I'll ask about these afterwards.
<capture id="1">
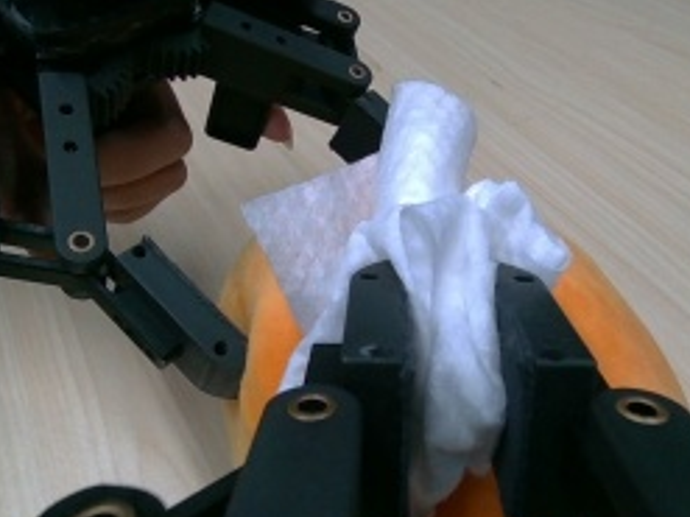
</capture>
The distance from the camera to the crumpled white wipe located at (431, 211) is 92 mm.
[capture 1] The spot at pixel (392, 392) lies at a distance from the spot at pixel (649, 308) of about 225 mm.
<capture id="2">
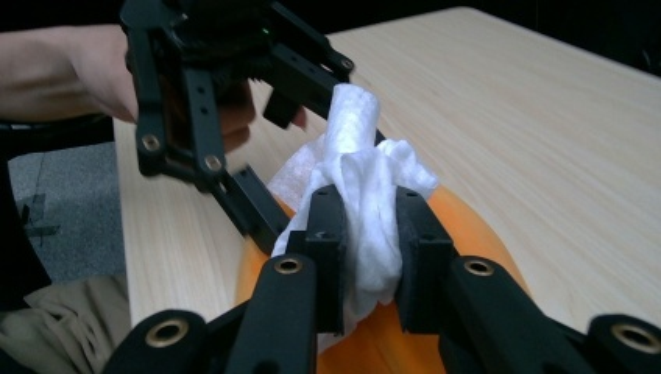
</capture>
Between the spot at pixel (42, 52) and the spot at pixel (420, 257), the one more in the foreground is the spot at pixel (420, 257).
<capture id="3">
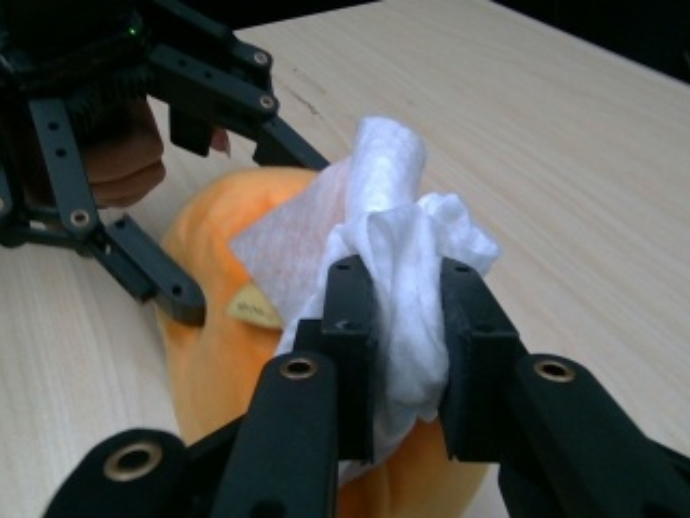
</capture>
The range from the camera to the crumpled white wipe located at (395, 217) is 94 mm.
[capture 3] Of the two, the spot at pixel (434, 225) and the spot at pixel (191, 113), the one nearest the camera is the spot at pixel (434, 225).
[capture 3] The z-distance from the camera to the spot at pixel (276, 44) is 490 mm.
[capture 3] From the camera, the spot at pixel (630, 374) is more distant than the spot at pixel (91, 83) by 60 mm.
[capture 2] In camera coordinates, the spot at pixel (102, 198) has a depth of 1232 mm.
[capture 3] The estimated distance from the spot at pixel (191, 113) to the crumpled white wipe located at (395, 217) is 123 mm.
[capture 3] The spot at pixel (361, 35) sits 511 mm from the camera.
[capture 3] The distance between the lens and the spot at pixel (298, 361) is 69 mm.
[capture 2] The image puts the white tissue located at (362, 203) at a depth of 83 mm.
